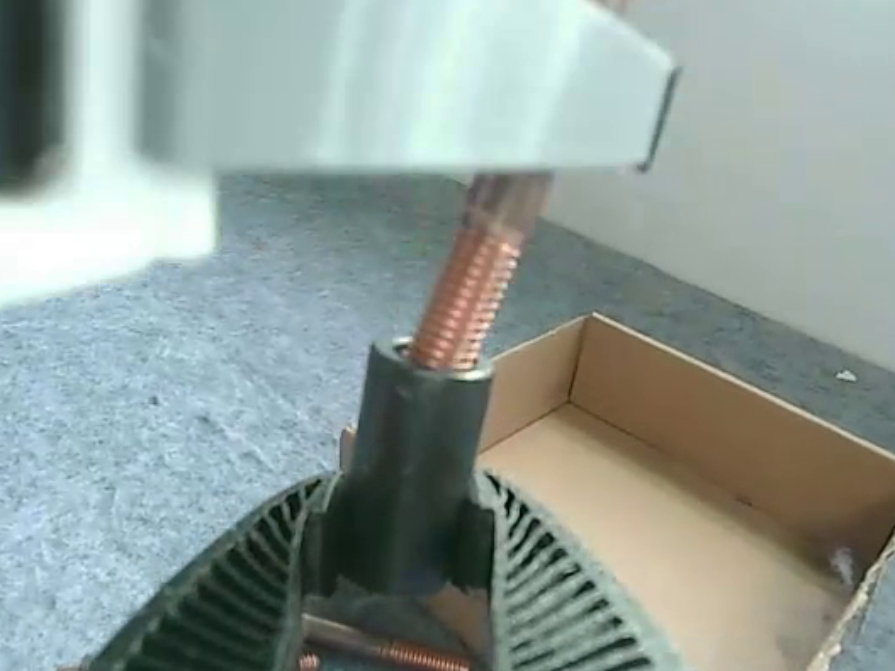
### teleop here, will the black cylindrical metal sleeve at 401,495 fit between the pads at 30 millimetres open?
Yes

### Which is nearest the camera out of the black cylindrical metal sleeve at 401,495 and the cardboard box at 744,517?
The black cylindrical metal sleeve

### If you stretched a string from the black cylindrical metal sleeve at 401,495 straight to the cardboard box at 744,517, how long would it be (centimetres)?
Approx. 25.7 centimetres

